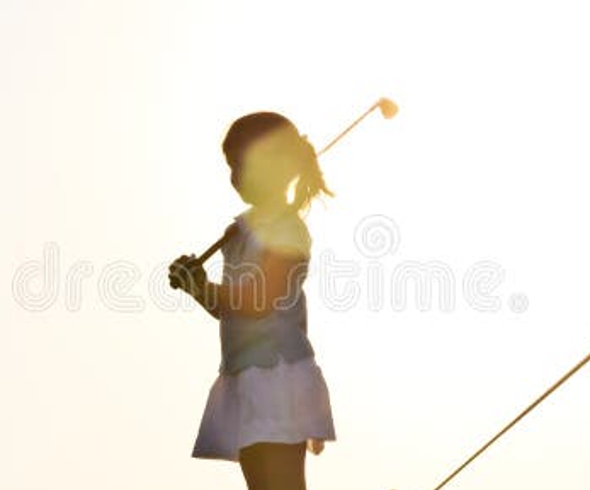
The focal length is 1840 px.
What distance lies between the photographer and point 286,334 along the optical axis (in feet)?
29.7

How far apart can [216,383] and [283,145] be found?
4.05 ft

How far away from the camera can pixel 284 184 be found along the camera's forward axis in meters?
9.19

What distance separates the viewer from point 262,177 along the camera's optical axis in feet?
30.0

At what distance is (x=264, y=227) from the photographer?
907cm

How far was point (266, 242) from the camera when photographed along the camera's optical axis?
9.02 m

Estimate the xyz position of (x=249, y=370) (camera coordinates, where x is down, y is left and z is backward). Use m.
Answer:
(0.61, 0.23, -9.03)

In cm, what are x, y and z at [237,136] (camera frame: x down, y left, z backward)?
(-54, 29, -916)

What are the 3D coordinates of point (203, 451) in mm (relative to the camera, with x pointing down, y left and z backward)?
(1024, 455, -9095)

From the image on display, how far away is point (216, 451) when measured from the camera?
9.04 metres

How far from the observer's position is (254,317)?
29.8 ft

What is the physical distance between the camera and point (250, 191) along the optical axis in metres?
9.17

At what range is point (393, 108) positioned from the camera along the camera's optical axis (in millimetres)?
9664
